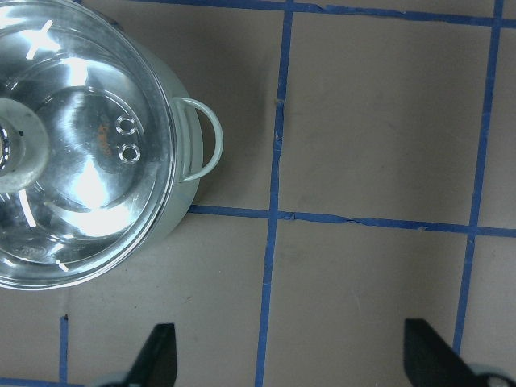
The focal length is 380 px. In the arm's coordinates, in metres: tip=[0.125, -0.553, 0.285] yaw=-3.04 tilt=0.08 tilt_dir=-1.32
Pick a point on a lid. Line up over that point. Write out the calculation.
Lid: pixel (86, 133)
Going straight down, the gripper lands at: (274, 235)
Offset right in the image ≈ -0.182 m
Offset up in the image ≈ 0.114 m
Image right, in the arm's axes = (cos(yaw), sin(yaw)) = (cos(-3.04), sin(-3.04)) = (-0.995, -0.101)
Image up, in the arm's axes = (-sin(yaw), cos(yaw)) = (0.101, -0.995)
Move = offset right × image right + offset up × image up = -0.182 × (-0.995, -0.101) + 0.114 × (0.101, -0.995) = (0.193, -0.095) m
New position = tip + move = (0.125, -0.553) + (0.193, -0.095) = (0.318, -0.648) m
Distance to move = √(0.193² + (-0.095)²) = 0.215 m
Already lined up (within 0.02 m)? 0.215 ≥ 0.02, so no
